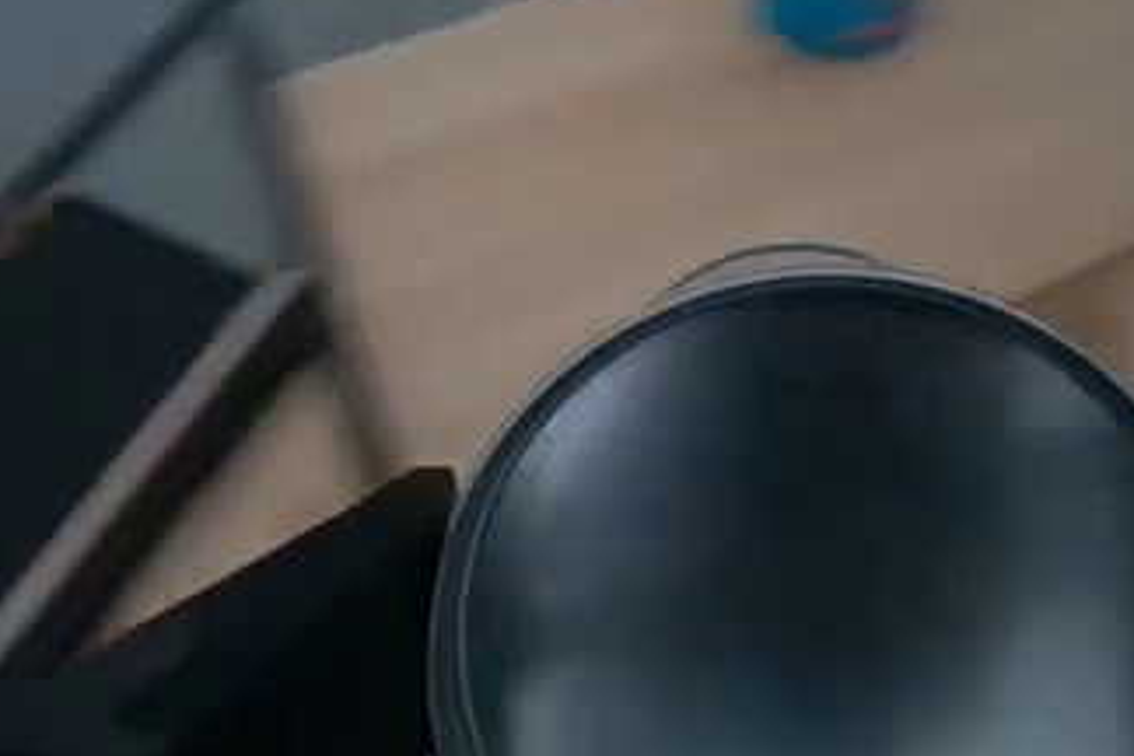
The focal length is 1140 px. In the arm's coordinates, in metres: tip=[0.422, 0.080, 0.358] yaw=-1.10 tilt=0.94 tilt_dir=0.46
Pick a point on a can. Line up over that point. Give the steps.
Can: at (827, 617)
Spot straight below the gripper: (837, 539)
Offset right in the image ≈ -0.003 m
Offset up in the image ≈ -0.012 m
Image right, in the arm's axes = (cos(yaw), sin(yaw)) = (cos(-1.10), sin(-1.10)) = (0.454, -0.891)
Image up, in the arm's axes = (-sin(yaw), cos(yaw)) = (0.891, 0.454)
Move = offset right × image right + offset up × image up = -0.003 × (0.454, -0.891) + (-0.012) × (0.891, 0.454) = (-0.012, -0.003) m
Goal = tip + move = (0.422, 0.080) + (-0.012, -0.003) = (0.410, 0.077) m
Length of the move = √((-0.012)² + (-0.003)²) = 0.012 m
Lined up to begin with (within 0.02 m)? 0.012 < 0.02, so yes
